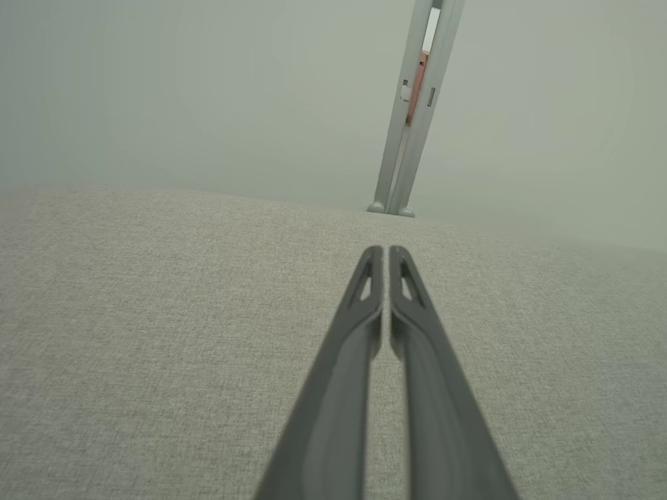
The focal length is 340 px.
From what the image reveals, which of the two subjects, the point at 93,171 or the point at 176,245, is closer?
the point at 176,245

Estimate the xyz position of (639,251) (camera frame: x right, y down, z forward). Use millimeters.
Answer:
(486, 3, 476)

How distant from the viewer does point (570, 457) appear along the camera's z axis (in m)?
0.189

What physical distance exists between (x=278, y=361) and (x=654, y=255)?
1.962ft

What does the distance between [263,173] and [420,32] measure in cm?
40.2

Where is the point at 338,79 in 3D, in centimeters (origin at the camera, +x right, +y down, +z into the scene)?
(1.0, -31.7, 61.9)

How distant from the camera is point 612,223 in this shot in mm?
799

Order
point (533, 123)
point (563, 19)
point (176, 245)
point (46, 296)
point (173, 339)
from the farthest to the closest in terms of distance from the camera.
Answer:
point (533, 123) → point (563, 19) → point (176, 245) → point (46, 296) → point (173, 339)

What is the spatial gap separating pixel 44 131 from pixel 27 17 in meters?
0.190

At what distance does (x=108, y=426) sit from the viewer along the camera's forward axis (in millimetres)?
185

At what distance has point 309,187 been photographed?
0.738m

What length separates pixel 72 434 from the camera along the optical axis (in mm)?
180

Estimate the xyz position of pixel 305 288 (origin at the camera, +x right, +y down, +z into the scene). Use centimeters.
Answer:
(-2.2, 3.2, 28.5)

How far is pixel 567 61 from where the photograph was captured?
23.16 inches

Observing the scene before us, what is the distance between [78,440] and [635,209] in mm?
1106

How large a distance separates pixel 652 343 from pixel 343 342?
0.366 metres

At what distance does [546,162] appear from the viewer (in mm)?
703

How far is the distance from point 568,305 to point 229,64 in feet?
2.086

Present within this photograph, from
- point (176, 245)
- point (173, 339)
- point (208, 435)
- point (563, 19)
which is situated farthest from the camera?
point (563, 19)

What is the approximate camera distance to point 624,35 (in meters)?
0.559

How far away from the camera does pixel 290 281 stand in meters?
0.291

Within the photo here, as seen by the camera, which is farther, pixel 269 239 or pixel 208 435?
pixel 269 239

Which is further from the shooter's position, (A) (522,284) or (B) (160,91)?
(B) (160,91)
